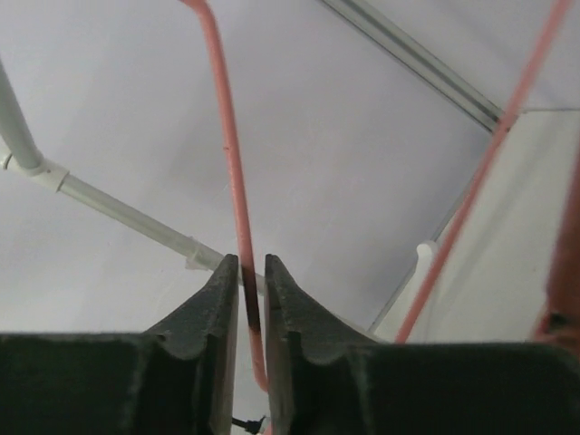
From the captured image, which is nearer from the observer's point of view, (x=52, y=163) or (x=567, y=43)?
(x=52, y=163)

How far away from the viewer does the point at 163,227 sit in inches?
16.36

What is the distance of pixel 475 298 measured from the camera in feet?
1.77

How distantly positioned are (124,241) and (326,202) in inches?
13.55

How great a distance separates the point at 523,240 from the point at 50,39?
0.70 m

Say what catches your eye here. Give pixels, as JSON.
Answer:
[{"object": "pink wire hanger", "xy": [227, 136]}]

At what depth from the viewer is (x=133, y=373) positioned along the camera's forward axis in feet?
0.10

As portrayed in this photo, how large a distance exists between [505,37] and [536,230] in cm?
24.1

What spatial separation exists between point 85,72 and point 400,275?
632 mm

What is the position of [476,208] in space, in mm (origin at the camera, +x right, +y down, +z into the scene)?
(282, -13, 619)

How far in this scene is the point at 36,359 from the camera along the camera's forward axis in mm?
31

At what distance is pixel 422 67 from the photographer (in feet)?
2.12

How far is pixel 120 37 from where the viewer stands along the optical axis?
542 mm

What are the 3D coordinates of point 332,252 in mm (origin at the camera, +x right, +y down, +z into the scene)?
(73, 62, 709)

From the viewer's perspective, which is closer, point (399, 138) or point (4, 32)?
point (4, 32)

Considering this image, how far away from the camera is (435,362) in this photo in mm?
34

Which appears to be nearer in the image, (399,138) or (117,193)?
(117,193)

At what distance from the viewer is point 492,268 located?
54.1 centimetres
